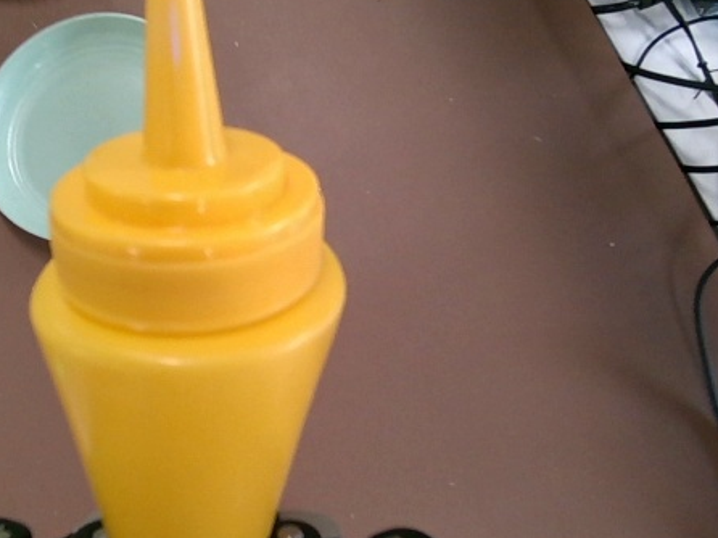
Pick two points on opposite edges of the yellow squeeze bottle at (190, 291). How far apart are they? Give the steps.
Physical size ≈ 3.9 cm
Edge pixels: (54, 251), (333, 334)
Size in pixels = √((333 - 54)² + (334 - 251)²) = 291 px
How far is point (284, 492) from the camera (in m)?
0.45
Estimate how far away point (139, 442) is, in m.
0.08
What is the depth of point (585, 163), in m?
0.48
